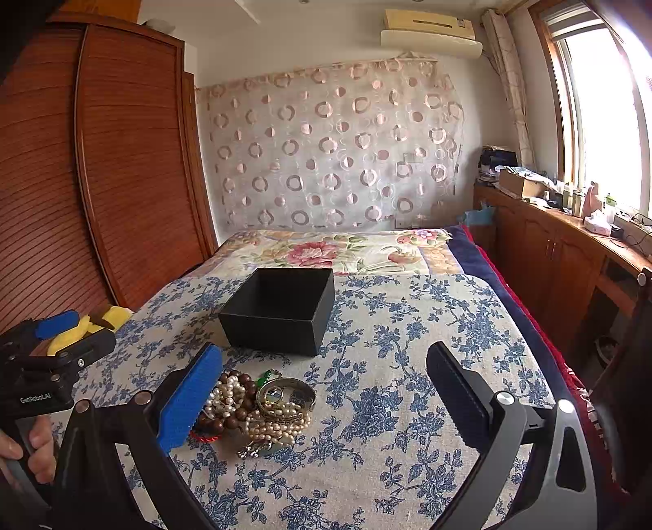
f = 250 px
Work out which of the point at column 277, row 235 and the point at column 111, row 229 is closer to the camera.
point at column 111, row 229
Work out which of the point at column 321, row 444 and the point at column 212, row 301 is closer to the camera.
point at column 321, row 444
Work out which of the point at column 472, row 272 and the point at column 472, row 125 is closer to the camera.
point at column 472, row 272
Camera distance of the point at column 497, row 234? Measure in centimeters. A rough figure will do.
155
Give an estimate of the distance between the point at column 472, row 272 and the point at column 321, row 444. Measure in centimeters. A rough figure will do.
102
